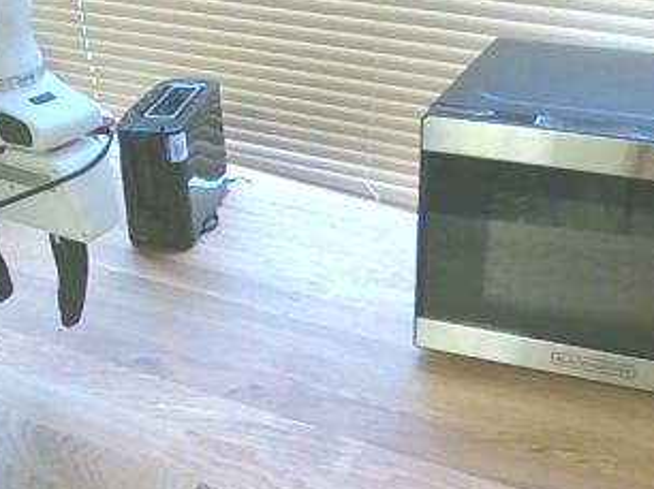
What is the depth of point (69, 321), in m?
0.732
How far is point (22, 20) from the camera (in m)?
0.620
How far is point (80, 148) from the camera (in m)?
0.643
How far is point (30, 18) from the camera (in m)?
0.631
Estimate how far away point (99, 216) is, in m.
0.658
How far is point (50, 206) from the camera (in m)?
0.662
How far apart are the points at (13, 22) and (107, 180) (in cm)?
12.9
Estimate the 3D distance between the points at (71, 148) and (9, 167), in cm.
6.7
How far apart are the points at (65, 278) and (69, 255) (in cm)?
2.3
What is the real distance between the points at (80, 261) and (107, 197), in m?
0.078
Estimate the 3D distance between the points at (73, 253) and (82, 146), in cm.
9.9
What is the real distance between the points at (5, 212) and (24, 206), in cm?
2.7
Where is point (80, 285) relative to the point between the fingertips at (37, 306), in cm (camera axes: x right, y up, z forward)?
5.1, 1.9, -3.5
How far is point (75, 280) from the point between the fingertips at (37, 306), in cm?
6.9
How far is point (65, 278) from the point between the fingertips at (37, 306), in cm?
7.4
